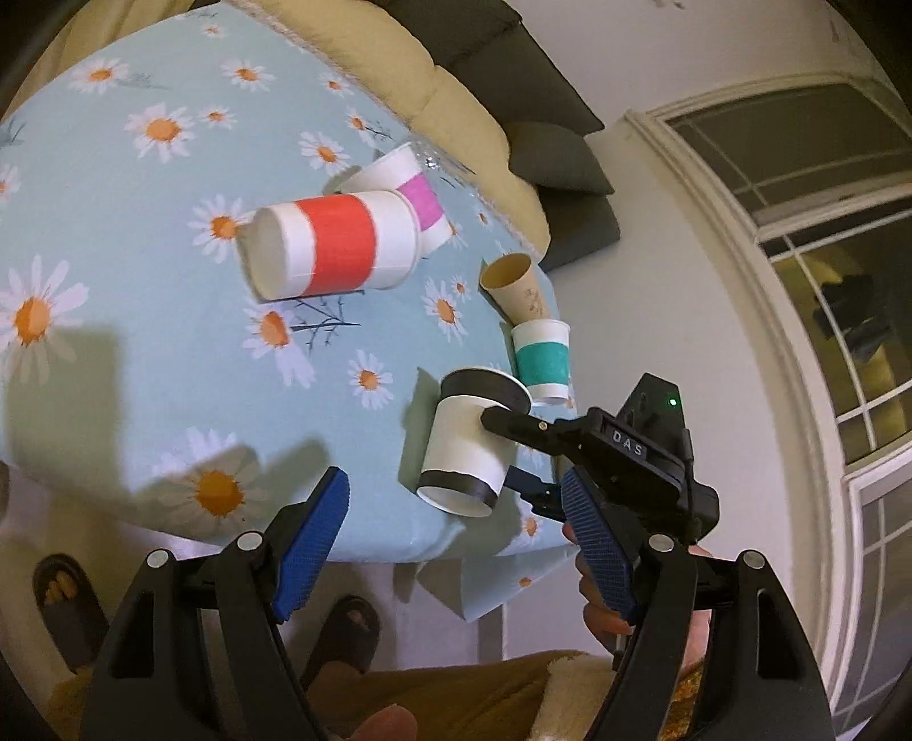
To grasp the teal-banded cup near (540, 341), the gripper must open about 6.3 cm.
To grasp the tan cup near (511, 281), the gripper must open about 5.9 cm.
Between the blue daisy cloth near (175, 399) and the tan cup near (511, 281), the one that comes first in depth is the blue daisy cloth.
